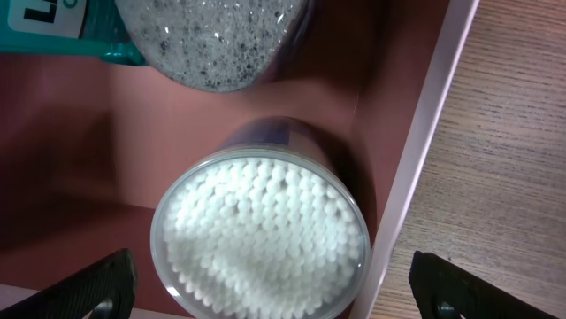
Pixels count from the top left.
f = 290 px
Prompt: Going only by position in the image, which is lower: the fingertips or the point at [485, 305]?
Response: the point at [485, 305]

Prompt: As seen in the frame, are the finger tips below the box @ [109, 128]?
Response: yes

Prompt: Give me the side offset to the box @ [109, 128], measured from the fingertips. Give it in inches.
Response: left by 4.2

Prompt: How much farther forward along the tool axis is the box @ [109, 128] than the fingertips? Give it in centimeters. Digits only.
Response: 9.7

